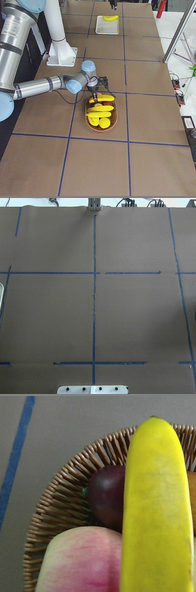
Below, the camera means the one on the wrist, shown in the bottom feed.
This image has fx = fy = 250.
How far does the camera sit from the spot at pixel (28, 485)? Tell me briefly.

264 mm from the camera.

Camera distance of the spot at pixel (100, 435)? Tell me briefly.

263 mm from the camera.

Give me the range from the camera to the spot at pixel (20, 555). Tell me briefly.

Roughly 258 mm from the viewpoint.

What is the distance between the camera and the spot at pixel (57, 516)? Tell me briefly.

Approximately 227 mm.

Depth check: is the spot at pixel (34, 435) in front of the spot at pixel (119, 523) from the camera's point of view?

No

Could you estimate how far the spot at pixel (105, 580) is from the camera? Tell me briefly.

161 mm or so.

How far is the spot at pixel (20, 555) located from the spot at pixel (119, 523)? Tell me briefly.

roughly 116 mm

